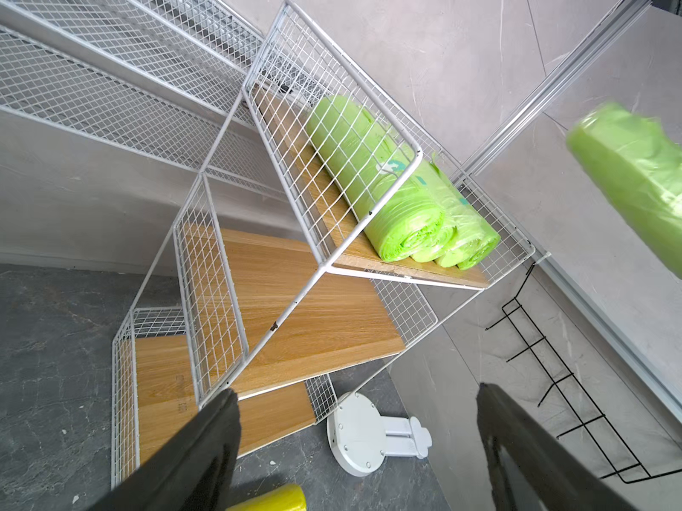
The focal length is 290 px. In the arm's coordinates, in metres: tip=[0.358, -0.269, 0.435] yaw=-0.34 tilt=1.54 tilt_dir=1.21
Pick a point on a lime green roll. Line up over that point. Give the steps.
Lime green roll: pixel (362, 155)
Where the gripper would land: below the picture
Error right in the picture ≈ -0.028 m
Error up in the picture ≈ 0.139 m
Picture right, in the arm's axes = (cos(yaw), sin(yaw)) = (cos(-0.34), sin(-0.34)) = (0.943, -0.333)
Picture up, in the arm's axes = (-sin(yaw), cos(yaw)) = (0.333, 0.943)
Move = error right × picture right + error up × picture up = -0.028 × (0.943, -0.333) + 0.139 × (0.333, 0.943) = (0.020, 0.140) m
Goal = tip + move = (0.358, -0.269) + (0.020, 0.140) = (0.378, -0.129) m
Distance to move = √(0.020² + 0.140²) = 0.141 m
Lined up already (within 0.02 m)? 0.141 ≥ 0.02, so no
